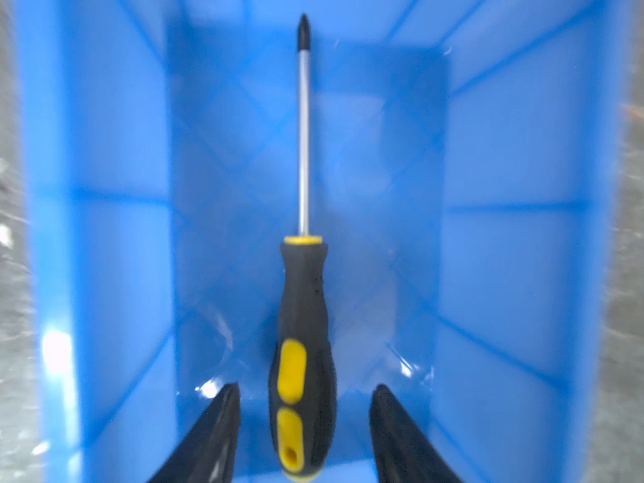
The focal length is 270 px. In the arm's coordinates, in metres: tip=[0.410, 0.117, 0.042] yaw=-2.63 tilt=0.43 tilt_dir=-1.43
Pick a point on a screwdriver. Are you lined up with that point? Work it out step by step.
Screwdriver: pixel (302, 376)
Spot straight below the gripper: (304, 394)
Offset right in the image ≈ -0.001 m
Offset up in the image ≈ 0.005 m
Image right, in the arm's axes = (cos(yaw), sin(yaw)) = (cos(-2.63), sin(-2.63)) = (-0.872, -0.490)
Image up, in the arm's axes = (-sin(yaw), cos(yaw)) = (0.490, -0.872)
Move = offset right · image right + offset up · image up = -0.001 · (-0.872, -0.490) + 0.005 · (0.490, -0.872) = (0.003, -0.004) m
Goal = tip + move = (0.410, 0.117) + (0.003, -0.004) = (0.413, 0.113) m
Length of the move = √(0.003² + (-0.004)²) = 0.005 m
Lined up (within 0.02 m)? 0.005 < 0.02, so yes
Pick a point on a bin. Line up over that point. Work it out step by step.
Bin: pixel (466, 96)
Spot straight below the gripper: (304, 394)
Offset right in the image ≈ 0.068 m
Offset up in the image ≈ 0.103 m
Image right, in the arm's axes = (cos(yaw), sin(yaw)) = (cos(-2.63), sin(-2.63)) = (-0.872, -0.490)
Image up, in the arm's axes = (-sin(yaw), cos(yaw)) = (0.490, -0.872)
Move = offset right · image right + offset up · image up = 0.068 · (-0.872, -0.490) + 0.103 · (0.490, -0.872) = (-0.009, -0.123) m
Goal = tip + move = (0.410, 0.117) + (-0.009, -0.123) = (0.401, -0.006) m
Length of the move = √((-0.009)² + (-0.123)²) = 0.123 m
Lined up to begin with (within 0.02 m)? 0.123 ≥ 0.02, so no
